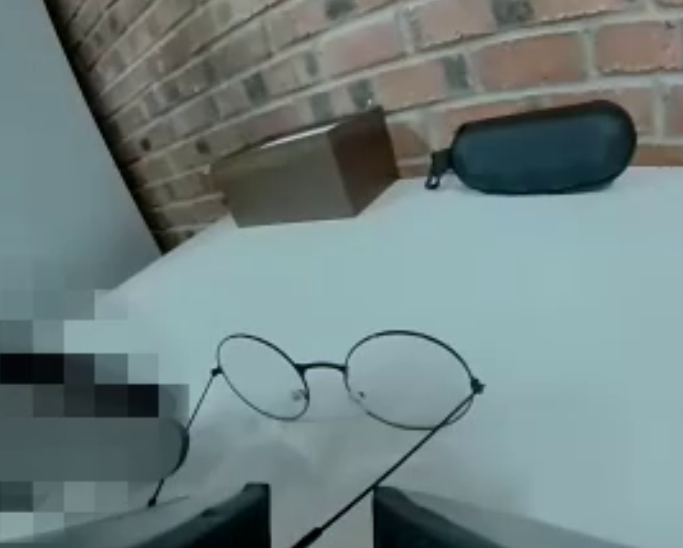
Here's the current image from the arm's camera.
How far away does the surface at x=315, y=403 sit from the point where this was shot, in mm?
203 mm
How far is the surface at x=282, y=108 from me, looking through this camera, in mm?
533 mm
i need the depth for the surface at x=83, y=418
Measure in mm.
105 mm
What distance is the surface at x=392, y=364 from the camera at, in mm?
210 mm
